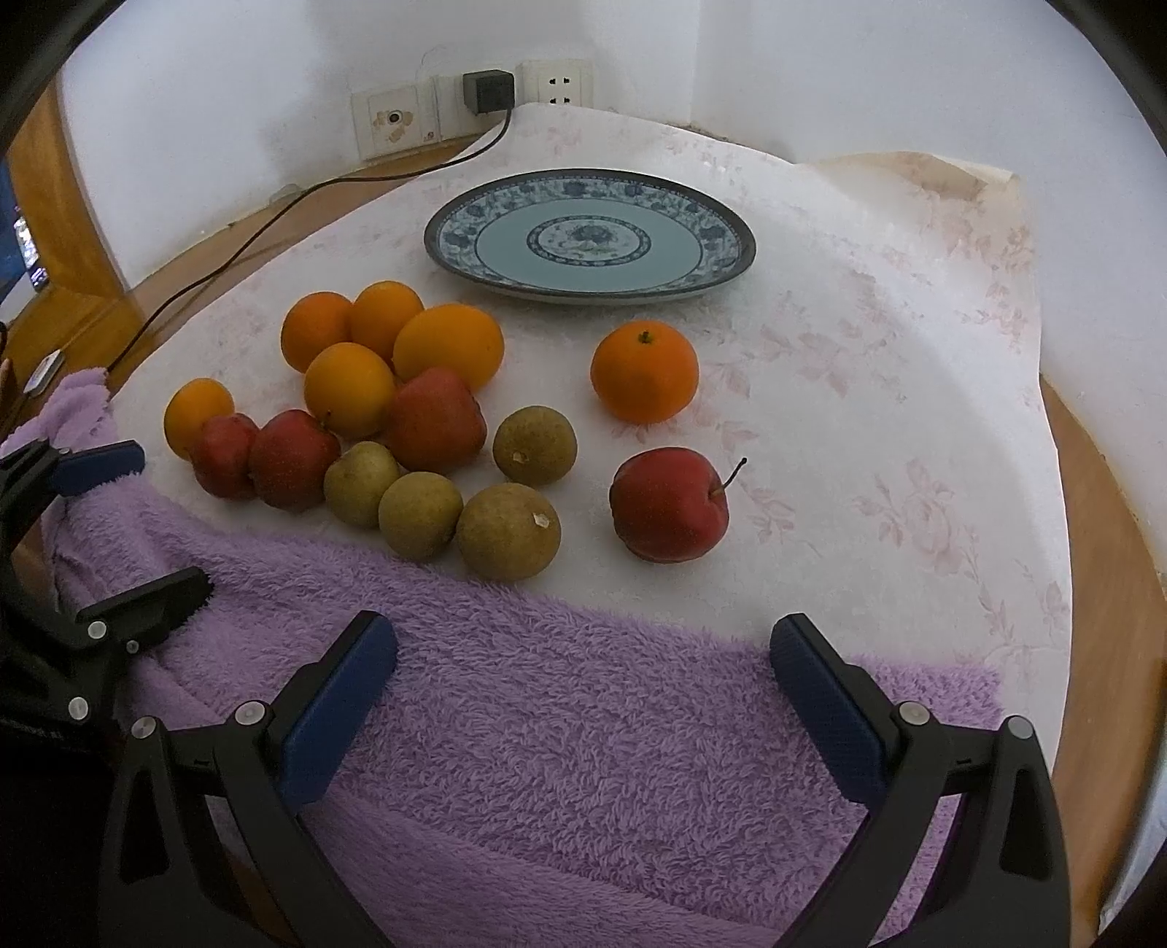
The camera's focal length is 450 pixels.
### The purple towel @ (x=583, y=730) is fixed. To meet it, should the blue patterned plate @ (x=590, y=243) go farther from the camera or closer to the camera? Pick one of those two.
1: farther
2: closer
2: closer

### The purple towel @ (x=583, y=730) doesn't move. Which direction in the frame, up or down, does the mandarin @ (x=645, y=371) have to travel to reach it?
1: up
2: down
2: down

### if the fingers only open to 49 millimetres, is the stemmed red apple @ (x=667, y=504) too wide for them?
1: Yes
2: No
2: No

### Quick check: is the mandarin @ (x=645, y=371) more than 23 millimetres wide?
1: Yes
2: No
1: Yes

